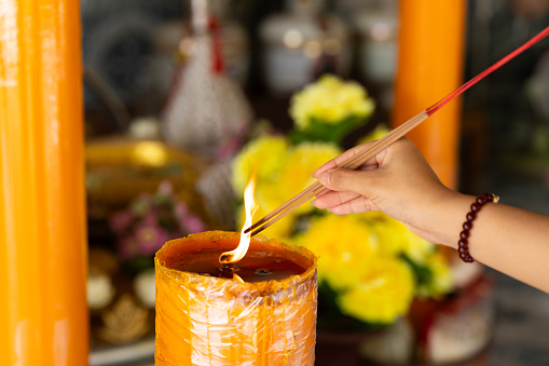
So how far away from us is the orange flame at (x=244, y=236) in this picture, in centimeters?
Approximately 85.8 centimeters

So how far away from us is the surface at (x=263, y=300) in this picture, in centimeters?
Approximately 78.7 centimeters

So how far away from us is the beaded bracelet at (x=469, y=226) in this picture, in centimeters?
Approximately 92.0 centimeters

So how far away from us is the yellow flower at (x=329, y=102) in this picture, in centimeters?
Approximately 140.6 centimeters

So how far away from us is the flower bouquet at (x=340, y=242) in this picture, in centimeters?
Approximately 125.6 centimeters

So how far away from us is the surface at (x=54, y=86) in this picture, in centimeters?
Approximately 91.9 centimeters

